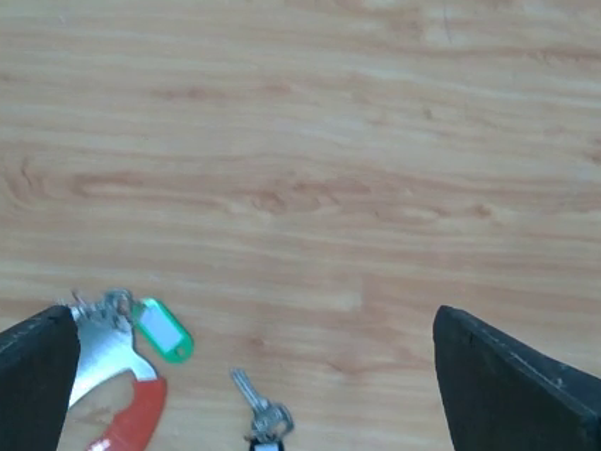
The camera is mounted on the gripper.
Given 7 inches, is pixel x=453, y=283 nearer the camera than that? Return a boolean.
False
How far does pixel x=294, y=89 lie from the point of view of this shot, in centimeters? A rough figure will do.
46 centimeters.
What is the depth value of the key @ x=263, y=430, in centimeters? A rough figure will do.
37 centimeters.
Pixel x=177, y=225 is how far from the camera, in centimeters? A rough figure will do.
42 centimeters.
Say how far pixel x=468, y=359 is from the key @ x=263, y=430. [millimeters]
270 millimeters.
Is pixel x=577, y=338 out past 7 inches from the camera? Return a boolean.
True
